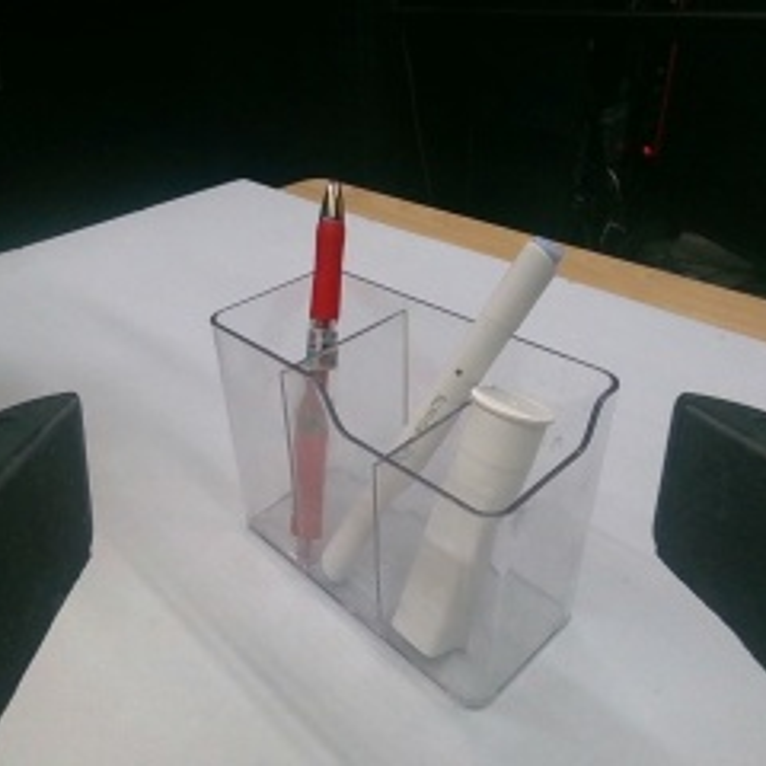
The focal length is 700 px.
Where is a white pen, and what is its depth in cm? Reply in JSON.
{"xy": [528, 279], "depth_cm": 20.9}
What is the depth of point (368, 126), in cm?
164.2
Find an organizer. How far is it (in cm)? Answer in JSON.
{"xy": [505, 582], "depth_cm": 19.3}
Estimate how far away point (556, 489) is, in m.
0.19
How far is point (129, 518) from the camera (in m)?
0.31
